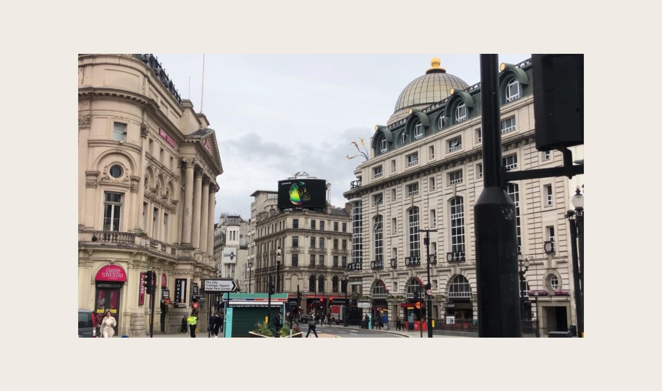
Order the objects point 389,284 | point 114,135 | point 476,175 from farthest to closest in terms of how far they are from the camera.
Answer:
point 389,284
point 476,175
point 114,135

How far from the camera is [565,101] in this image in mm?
4023

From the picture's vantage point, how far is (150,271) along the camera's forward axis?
30141mm

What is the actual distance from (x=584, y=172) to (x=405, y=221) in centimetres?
6252

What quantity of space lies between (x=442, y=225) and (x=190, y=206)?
78.4 ft

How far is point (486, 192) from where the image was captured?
4.56m

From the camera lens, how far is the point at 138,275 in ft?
133

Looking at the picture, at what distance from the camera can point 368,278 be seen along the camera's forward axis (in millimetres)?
73750

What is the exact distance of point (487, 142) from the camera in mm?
4539

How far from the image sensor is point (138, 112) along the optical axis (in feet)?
137

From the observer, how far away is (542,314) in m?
49.7

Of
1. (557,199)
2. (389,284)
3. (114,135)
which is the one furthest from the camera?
(389,284)

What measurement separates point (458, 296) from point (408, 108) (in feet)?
92.3

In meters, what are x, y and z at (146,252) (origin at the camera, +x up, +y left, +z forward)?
(-3.75, 12.10, 41.72)

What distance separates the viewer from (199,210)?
57.7 meters

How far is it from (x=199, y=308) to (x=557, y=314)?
3035cm

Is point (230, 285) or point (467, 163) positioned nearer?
point (230, 285)

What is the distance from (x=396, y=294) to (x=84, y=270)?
3718cm

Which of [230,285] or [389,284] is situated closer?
[230,285]

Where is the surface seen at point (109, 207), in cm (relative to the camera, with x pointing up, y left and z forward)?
(-78, 1422, 4081)

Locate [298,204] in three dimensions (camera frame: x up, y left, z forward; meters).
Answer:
(-1.04, 4.03, 78.12)

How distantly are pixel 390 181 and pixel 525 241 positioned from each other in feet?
69.7
